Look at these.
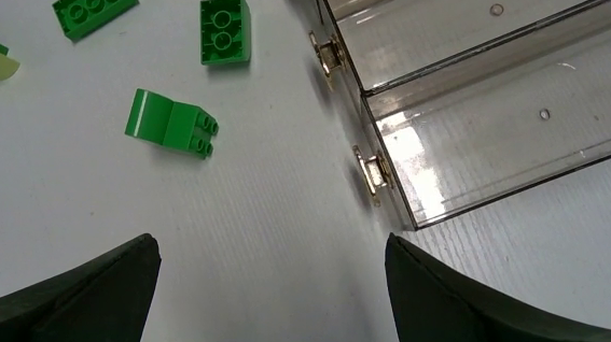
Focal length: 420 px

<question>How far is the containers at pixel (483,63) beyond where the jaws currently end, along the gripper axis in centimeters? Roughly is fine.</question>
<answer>14cm</answer>
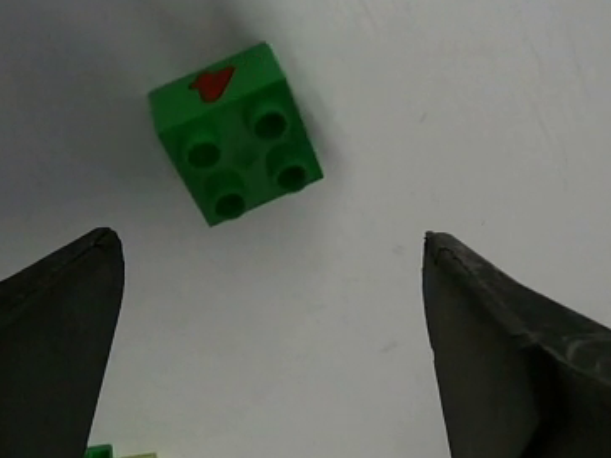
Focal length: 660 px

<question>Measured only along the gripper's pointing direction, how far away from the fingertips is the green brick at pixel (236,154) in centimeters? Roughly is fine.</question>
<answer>2cm</answer>
